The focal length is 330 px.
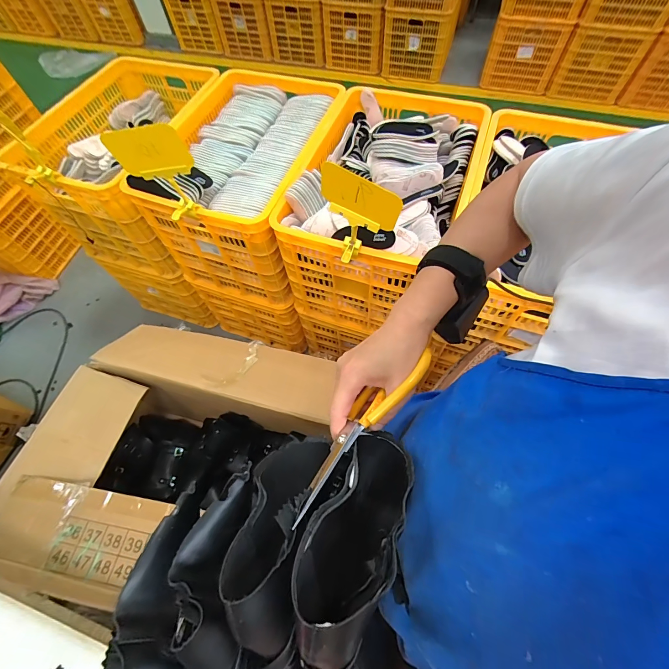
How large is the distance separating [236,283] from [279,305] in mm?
152

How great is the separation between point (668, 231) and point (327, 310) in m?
0.874

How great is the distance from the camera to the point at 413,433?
0.990ft

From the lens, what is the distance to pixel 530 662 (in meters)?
0.156

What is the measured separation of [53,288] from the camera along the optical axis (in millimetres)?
1621

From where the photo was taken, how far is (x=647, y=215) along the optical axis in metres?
0.168

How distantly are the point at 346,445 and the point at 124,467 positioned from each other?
788 millimetres

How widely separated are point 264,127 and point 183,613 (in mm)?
1172

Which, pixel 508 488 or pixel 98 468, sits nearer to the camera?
pixel 508 488

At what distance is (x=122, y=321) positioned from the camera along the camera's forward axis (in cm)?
152.5

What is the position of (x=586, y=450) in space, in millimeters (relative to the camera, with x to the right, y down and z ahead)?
(107, 49, 143)

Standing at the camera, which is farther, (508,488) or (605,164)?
(605,164)

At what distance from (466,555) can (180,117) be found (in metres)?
1.460

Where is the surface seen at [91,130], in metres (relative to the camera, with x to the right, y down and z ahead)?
(-0.882, -0.740, 1.212)

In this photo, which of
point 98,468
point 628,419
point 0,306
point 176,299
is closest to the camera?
point 628,419

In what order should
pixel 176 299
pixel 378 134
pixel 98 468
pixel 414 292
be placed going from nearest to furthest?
pixel 414 292 < pixel 98 468 < pixel 378 134 < pixel 176 299

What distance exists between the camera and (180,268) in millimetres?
1143

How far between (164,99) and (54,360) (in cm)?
118.2

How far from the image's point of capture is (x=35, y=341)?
1.526m

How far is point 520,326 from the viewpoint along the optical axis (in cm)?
73.7

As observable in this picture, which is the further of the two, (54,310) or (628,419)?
(54,310)

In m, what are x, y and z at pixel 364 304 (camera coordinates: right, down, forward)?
(0.081, -0.082, 0.908)

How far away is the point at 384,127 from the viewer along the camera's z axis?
840 millimetres
